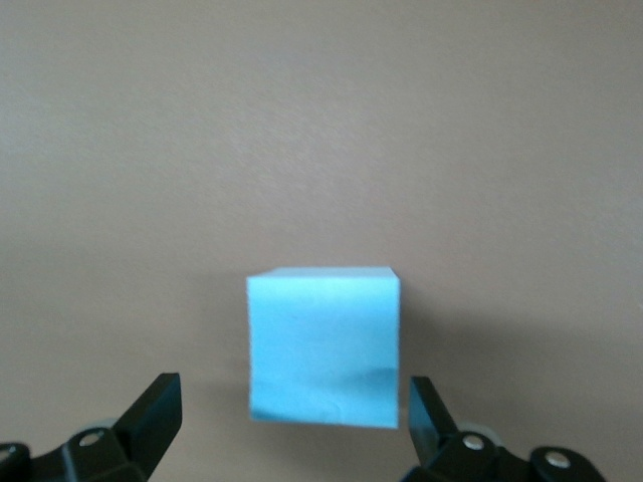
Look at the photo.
Which way to the blue block from the tool tip, left or right? Tell me briefly.
The blue block is positioned to the gripper's right.
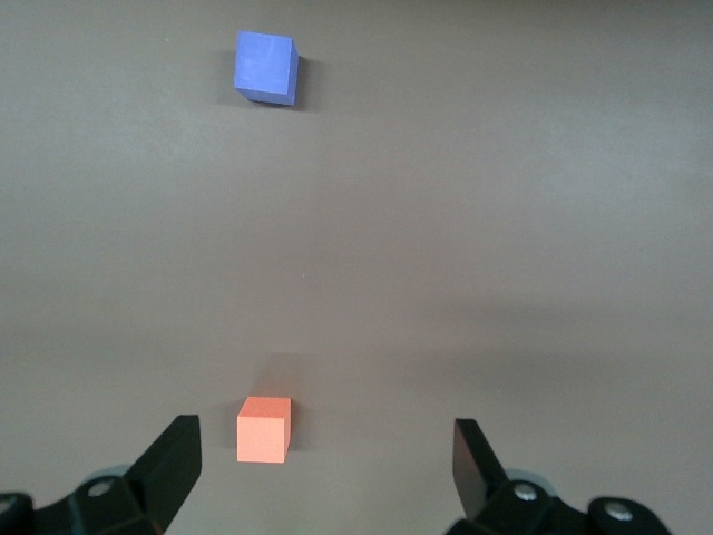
Which way to the orange block at (263, 418) from the tool tip, left or right? Tell me briefly.
The orange block at (263, 418) is positioned to the gripper's left.
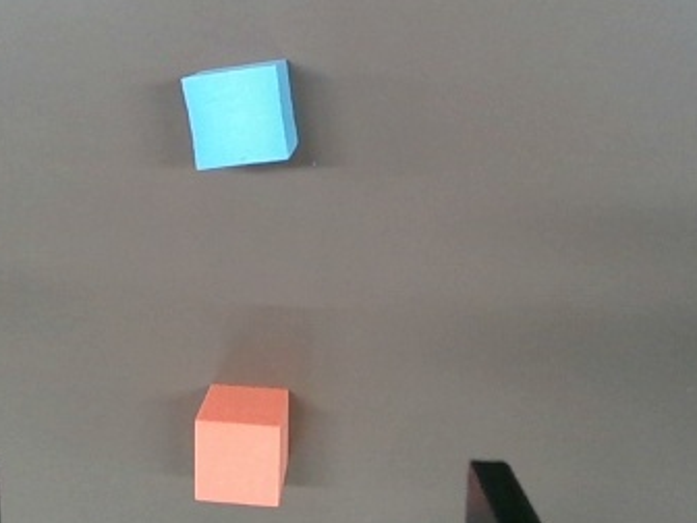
Which way to the blue block at (239, 108) from the tool tip, left or right? Tell me briefly.
The blue block at (239, 108) is positioned to the gripper's left.
